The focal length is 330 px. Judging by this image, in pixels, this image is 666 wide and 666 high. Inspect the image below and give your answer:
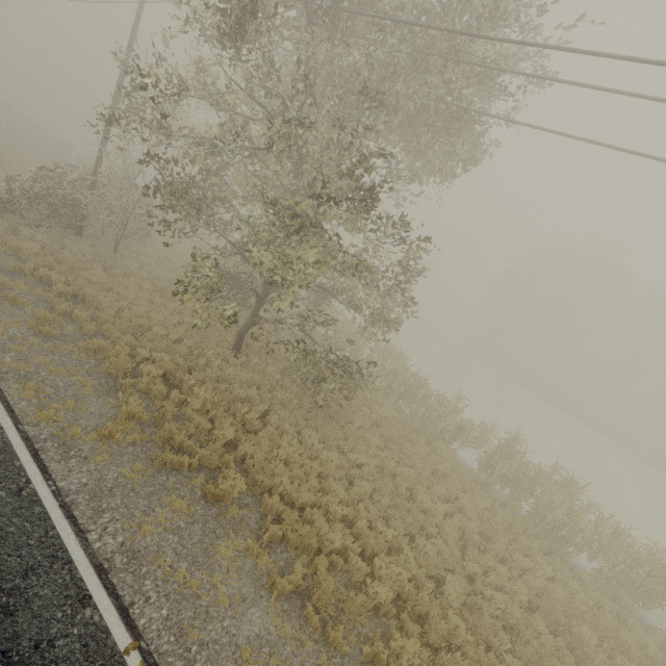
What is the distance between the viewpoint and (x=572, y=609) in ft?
28.9

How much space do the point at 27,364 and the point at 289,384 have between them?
7767mm

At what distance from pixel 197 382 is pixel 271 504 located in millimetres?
4538

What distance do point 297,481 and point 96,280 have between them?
40.1 ft

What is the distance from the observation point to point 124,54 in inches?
364

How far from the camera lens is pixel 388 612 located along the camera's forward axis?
7062mm

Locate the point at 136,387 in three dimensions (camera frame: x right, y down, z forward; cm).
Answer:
(-549, 153, 931)

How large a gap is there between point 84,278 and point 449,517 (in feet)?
54.1

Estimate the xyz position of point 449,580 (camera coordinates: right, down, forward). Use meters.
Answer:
(2.74, 5.84, 7.88)

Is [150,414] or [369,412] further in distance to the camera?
[369,412]

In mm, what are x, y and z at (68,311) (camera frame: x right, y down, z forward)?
(-8829, -711, 11102)

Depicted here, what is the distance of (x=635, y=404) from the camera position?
107ft

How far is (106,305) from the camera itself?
1248cm

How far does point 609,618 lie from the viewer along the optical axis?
916cm

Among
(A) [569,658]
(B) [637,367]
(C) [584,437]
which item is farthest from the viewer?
(B) [637,367]

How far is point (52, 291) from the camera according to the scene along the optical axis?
11.8 meters

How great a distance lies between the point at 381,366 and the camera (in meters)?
17.9

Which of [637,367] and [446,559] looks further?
[637,367]

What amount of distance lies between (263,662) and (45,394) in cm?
746

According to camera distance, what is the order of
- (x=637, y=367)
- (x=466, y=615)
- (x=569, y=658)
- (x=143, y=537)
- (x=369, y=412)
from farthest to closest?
(x=637, y=367) > (x=369, y=412) > (x=569, y=658) > (x=466, y=615) > (x=143, y=537)

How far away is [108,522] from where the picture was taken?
6.16 meters

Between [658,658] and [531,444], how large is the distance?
13.0 meters

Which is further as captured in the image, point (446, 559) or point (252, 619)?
point (446, 559)
